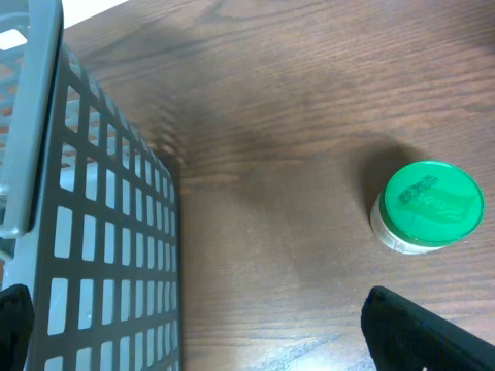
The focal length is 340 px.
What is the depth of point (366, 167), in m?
0.354
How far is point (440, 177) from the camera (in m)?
0.252
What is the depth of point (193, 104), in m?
0.447
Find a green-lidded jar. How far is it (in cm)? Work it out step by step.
Pixel: (428, 207)
Opposite edges: (412, 164), (439, 247)
Size in pixels = sqrt((439 - 412)**2 + (247 - 164)**2) = 87 px
Physical size ~ 6.5 cm
Distance from the camera = focal length * physical size / size in pixels = 340 * 6.5 / 87 = 25.4 cm
